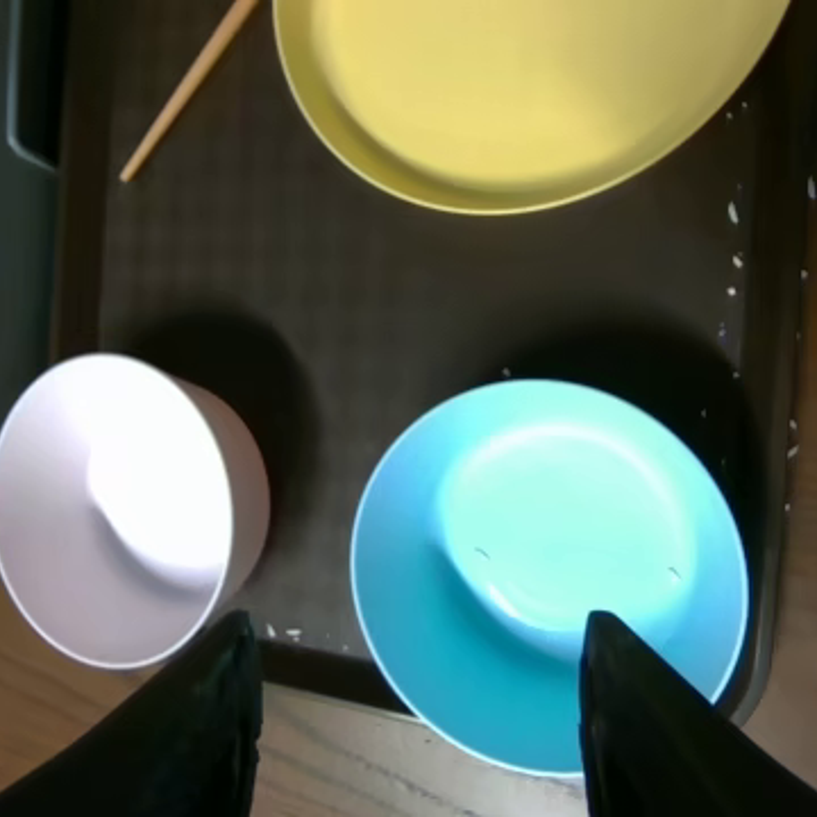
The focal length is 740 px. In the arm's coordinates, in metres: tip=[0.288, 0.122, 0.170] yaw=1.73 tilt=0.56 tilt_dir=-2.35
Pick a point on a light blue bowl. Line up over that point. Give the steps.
Light blue bowl: pixel (545, 514)
Where the gripper would land: (587, 514)
Gap right in the image ≈ -0.014 m
Gap up in the image ≈ -0.001 m
Image right, in the arm's axes = (cos(yaw), sin(yaw)) = (cos(1.73), sin(1.73)) = (-0.159, 0.987)
Image up, in the arm's axes = (-sin(yaw), cos(yaw)) = (-0.987, -0.159)
Move = gap right · image right + gap up · image up = -0.014 · (-0.159, 0.987) + (-0.001) · (-0.987, -0.159) = (0.003, -0.014) m
New position = tip + move = (0.288, 0.122) + (0.003, -0.014) = (0.291, 0.108) m
Distance to move = √(0.003² + (-0.014)²) = 0.014 m
Lined up already (within 0.02 m)? 0.014 < 0.02, so yes
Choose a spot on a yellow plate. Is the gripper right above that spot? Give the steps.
Yellow plate: pixel (495, 105)
Where the gripper would land: (587, 514)
Gap right in the image ≈ -0.032 m
Gap up in the image ≈ 0.148 m
Image right, in the arm's axes = (cos(yaw), sin(yaw)) = (cos(1.73), sin(1.73)) = (-0.159, 0.987)
Image up, in the arm's axes = (-sin(yaw), cos(yaw)) = (-0.987, -0.159)
Move = gap right · image right + gap up · image up = -0.032 · (-0.159, 0.987) + 0.148 · (-0.987, -0.159) = (-0.141, -0.055) m
New position = tip + move = (0.288, 0.122) + (-0.141, -0.055) = (0.147, 0.067) m
Distance to move = √((-0.141)² + (-0.055)²) = 0.151 m
Lined up (within 0.02 m)? 0.151 ≥ 0.02, so no
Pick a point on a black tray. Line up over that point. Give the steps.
Black tray: pixel (334, 302)
Where the gripper would land: (587, 514)
Gap right in the image ≈ -0.099 m
Gap up in the image ≈ 0.079 m
Image right, in the arm's axes = (cos(yaw), sin(yaw)) = (cos(1.73), sin(1.73)) = (-0.159, 0.987)
Image up, in the arm's axes = (-sin(yaw), cos(yaw)) = (-0.987, -0.159)
Move = gap right · image right + gap up · image up = -0.099 · (-0.159, 0.987) + 0.079 · (-0.987, -0.159) = (-0.062, -0.110) m
New position = tip + move = (0.288, 0.122) + (-0.062, -0.110) = (0.226, 0.012) m
Distance to move = √((-0.062)² + (-0.110)²) = 0.126 m
Lined up already (within 0.02 m)? 0.126 ≥ 0.02, so no
